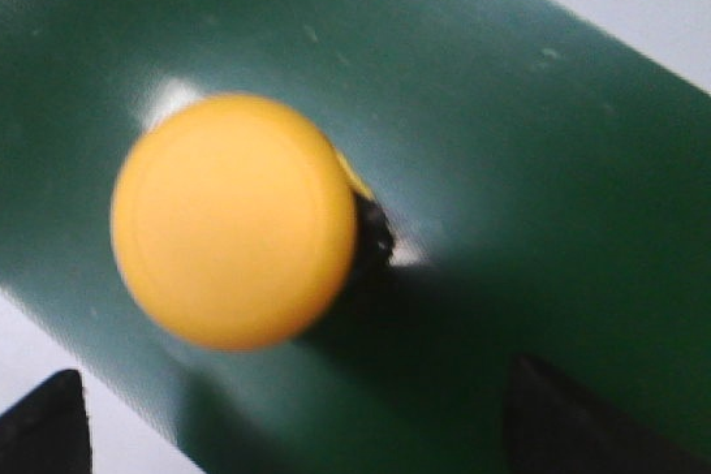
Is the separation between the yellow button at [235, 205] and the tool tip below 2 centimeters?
No

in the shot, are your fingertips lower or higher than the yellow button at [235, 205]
Lower

